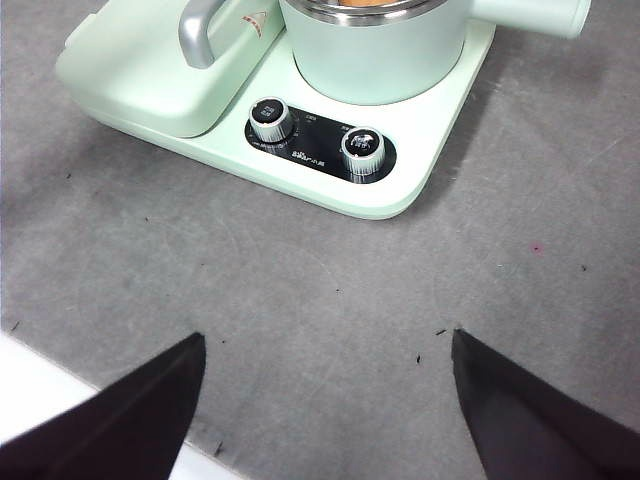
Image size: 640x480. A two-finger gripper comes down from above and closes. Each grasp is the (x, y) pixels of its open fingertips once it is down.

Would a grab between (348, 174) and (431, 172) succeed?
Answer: No

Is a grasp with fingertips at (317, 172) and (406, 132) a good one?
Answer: Yes

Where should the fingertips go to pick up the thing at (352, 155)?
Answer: [[329, 158], [398, 151]]

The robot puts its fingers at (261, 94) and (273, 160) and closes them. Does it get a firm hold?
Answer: Yes

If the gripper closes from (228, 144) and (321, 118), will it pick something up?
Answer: No

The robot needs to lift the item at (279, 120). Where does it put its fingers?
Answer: [[272, 93], [275, 158]]

